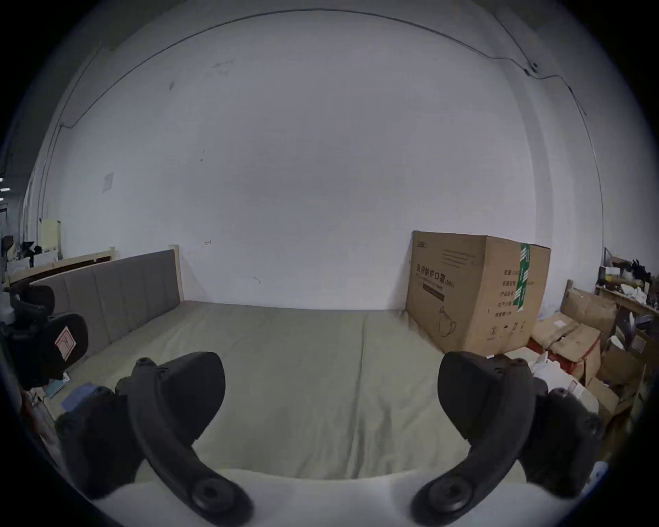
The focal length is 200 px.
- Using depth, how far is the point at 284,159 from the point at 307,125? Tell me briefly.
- Looks like 25 cm.
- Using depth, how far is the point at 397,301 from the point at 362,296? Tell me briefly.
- Looks like 23 cm.
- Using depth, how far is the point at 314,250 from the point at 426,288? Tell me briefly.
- Looks like 64 cm.
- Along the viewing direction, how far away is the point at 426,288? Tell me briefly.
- 92 cm or so.
